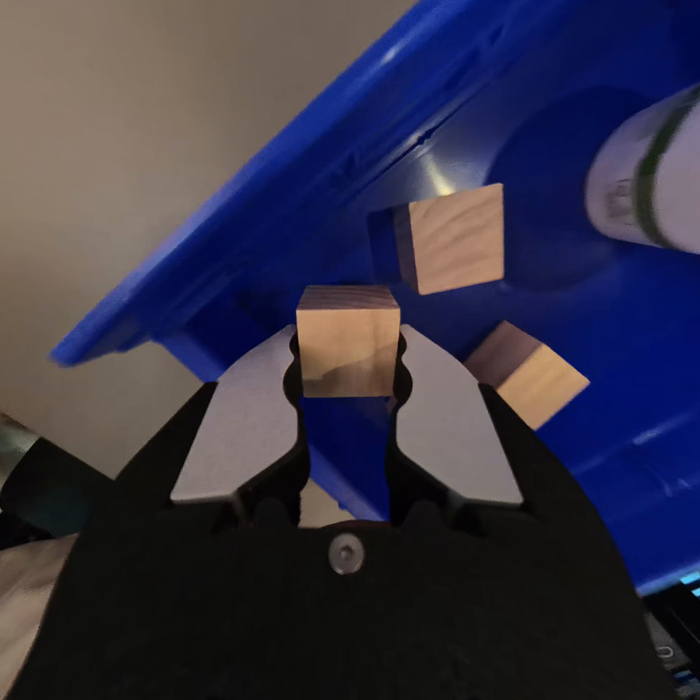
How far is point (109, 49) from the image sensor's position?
5.00 inches

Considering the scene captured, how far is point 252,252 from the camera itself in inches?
4.35

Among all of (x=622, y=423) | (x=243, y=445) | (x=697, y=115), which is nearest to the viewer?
(x=243, y=445)

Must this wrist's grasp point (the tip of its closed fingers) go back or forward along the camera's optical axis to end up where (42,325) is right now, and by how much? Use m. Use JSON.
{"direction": "forward", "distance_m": 0.028}

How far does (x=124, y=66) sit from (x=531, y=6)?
0.526 feet

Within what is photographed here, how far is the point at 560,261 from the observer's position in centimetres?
17.2

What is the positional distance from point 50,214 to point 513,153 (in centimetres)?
23.8

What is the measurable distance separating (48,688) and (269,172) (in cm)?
8.9

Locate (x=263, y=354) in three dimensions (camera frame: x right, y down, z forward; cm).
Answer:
(-3.1, 0.1, 10.5)

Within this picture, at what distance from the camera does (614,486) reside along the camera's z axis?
0.525 feet

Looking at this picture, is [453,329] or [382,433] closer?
[453,329]

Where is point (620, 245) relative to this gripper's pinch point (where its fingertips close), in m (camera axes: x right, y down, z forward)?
(0.157, -0.051, 0.026)

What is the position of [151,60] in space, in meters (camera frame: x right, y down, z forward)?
(-0.087, -0.127, 0.129)

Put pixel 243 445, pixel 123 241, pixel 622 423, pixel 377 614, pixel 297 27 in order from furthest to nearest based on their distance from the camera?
pixel 622 423
pixel 123 241
pixel 297 27
pixel 243 445
pixel 377 614

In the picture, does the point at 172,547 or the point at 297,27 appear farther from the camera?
the point at 297,27

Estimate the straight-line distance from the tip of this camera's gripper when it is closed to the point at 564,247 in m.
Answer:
0.136

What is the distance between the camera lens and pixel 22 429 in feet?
1.051

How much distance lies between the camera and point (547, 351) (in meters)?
0.150

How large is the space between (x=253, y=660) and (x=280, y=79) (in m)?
0.192

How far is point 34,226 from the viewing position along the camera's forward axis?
0.152 metres

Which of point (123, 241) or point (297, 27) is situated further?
point (123, 241)

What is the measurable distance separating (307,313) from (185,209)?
0.334 feet

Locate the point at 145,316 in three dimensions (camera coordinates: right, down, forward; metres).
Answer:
(-0.061, -0.010, 0.087)

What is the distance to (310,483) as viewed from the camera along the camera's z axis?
233mm

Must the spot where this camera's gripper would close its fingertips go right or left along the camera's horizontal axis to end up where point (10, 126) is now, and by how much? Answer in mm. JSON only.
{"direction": "left", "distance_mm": 156}

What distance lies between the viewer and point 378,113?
0.238ft

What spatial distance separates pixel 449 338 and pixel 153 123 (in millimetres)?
192
